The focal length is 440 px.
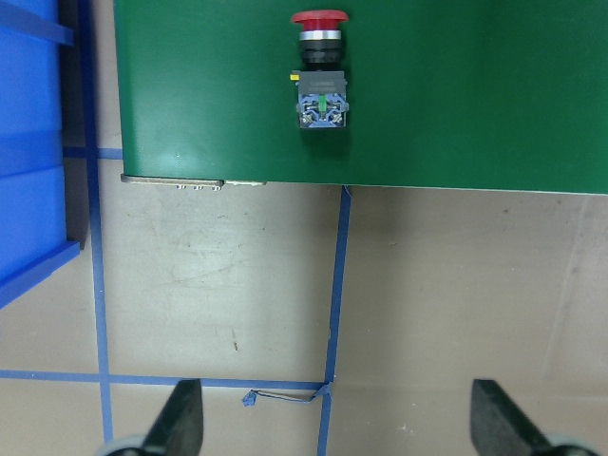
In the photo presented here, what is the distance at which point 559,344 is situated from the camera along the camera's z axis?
478 millimetres

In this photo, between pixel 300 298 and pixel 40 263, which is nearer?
pixel 40 263

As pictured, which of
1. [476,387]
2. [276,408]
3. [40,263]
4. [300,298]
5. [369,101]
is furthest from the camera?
[276,408]

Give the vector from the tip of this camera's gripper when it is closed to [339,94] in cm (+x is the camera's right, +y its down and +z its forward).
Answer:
(1.1, -15.4, 15.3)

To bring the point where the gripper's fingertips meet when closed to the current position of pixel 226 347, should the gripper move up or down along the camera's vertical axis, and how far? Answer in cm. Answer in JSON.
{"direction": "down", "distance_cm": 6.6}

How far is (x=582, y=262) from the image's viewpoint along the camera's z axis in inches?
17.91

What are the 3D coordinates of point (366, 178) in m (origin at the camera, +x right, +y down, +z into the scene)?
(0.048, -0.041, 0.353)

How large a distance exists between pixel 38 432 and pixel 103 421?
74 millimetres

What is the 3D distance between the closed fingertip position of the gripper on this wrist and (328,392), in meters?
0.343

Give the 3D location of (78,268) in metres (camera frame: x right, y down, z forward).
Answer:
(-0.226, 0.038, 0.437)

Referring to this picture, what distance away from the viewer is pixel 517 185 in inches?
14.20

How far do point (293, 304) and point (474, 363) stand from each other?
210 mm

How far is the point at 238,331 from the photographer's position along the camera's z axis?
1.511ft

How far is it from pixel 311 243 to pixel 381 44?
0.639ft

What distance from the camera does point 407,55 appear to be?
33.2 cm

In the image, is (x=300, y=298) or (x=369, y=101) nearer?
(x=369, y=101)

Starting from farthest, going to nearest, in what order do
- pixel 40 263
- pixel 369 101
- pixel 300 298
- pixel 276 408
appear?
pixel 276 408 > pixel 300 298 > pixel 40 263 > pixel 369 101

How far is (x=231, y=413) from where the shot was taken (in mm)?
485

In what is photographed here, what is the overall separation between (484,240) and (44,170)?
41.1cm

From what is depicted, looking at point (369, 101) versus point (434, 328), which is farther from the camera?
point (434, 328)

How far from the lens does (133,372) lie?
46.8 cm

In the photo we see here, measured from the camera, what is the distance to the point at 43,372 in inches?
18.28

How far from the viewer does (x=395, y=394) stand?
487mm

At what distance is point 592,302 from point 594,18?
287 millimetres

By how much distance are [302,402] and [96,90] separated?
37.5 cm

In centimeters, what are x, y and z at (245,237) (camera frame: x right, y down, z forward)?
(-6.0, 0.8, 43.5)

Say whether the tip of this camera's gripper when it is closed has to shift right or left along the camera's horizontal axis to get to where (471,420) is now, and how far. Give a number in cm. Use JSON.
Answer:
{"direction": "right", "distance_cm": 4.2}
